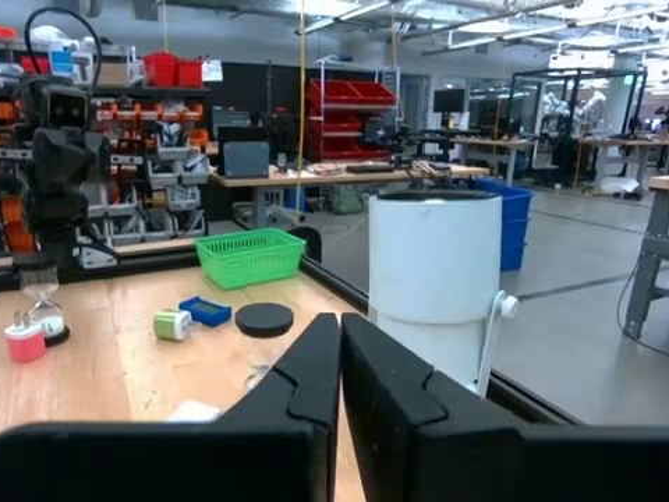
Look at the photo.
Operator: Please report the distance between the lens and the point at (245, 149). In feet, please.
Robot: From the viewpoint of this photo, the point at (245, 149) is 7.4 feet away.
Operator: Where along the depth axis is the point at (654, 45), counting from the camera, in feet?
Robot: From where the picture was taken, the point at (654, 45) is about 17.1 feet away.
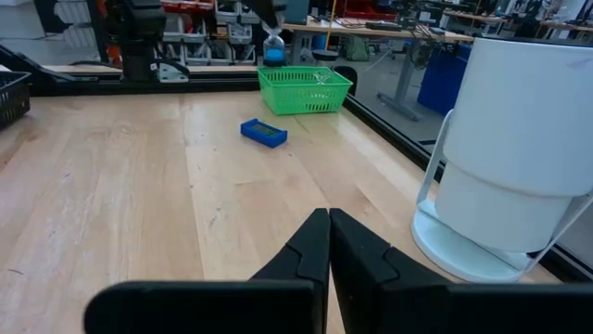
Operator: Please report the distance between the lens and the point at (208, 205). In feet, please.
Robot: From the viewpoint of this photo, the point at (208, 205) is 1.0 feet away.
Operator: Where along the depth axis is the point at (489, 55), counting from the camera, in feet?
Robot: From where the picture was taken, the point at (489, 55) is about 0.6 feet away.
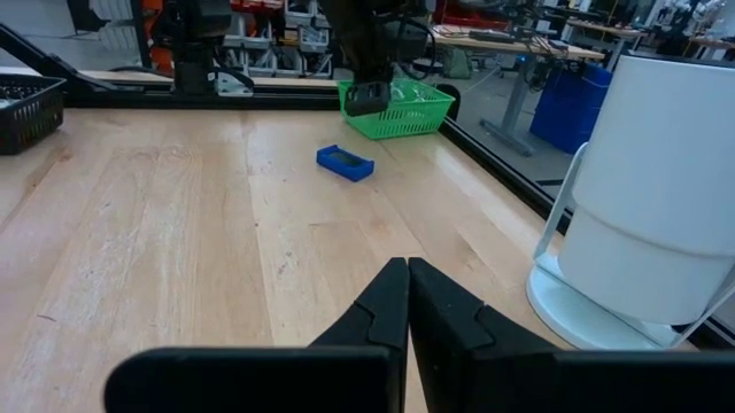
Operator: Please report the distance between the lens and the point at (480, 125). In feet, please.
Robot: From the viewpoint of this photo, the point at (480, 125) is 10.2 feet away.
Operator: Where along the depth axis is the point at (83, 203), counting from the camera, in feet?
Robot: From where the picture was taken, the point at (83, 203) is about 1.1 feet away.
